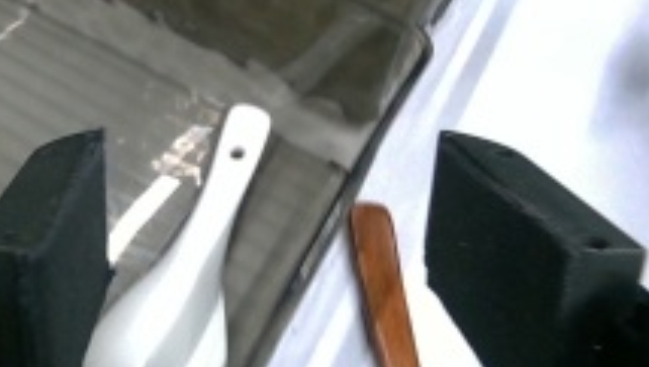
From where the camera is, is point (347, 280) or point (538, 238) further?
point (347, 280)

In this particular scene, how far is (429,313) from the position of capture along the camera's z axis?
23.8 centimetres

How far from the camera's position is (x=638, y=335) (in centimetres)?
7.7

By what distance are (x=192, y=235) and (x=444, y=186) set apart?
132mm

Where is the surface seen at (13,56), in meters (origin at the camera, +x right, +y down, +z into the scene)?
(-0.128, -0.053, 0.253)

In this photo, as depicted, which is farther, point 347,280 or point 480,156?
point 347,280

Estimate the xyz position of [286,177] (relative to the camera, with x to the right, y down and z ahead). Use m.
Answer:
(-0.015, -0.003, 0.253)

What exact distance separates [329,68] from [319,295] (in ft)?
0.260

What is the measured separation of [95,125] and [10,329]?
0.188 metres

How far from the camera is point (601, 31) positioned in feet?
1.151

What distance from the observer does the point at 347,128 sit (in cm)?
25.5

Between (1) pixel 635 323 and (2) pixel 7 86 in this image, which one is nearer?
(1) pixel 635 323

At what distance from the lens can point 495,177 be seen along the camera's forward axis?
0.090 m

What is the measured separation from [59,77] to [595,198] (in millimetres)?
223

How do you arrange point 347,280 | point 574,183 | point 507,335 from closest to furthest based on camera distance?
point 507,335 < point 347,280 < point 574,183

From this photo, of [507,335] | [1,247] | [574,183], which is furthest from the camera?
[574,183]

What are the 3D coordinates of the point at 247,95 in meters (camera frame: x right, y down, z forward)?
(-0.031, -0.035, 0.262)

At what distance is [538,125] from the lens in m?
0.304

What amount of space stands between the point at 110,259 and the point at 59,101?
0.072m

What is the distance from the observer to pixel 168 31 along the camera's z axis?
0.257 meters

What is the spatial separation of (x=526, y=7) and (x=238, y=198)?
7.87 inches

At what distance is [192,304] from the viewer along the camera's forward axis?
19.9 cm

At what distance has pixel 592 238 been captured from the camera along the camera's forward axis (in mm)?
78
